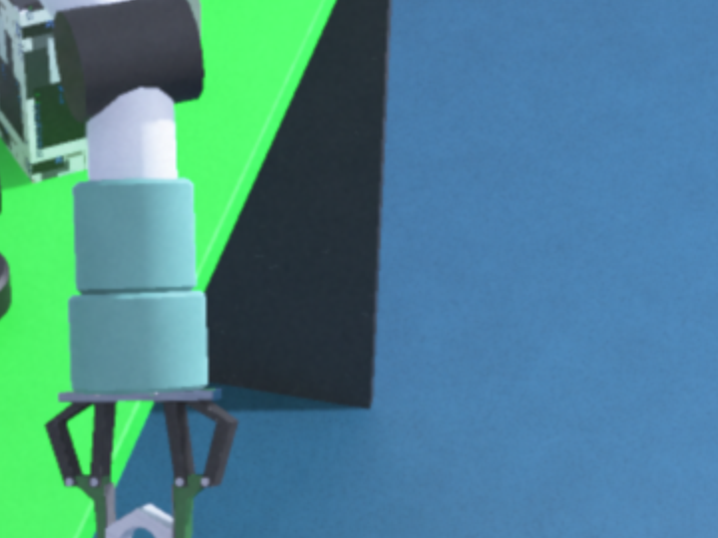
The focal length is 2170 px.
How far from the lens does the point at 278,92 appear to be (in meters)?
1.92

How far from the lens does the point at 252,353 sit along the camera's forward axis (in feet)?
8.88

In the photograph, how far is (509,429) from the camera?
8.854 ft

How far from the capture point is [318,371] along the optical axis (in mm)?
2701

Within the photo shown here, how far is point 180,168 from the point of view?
5.982 ft

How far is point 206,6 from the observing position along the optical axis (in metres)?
2.03

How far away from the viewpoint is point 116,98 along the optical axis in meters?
1.19
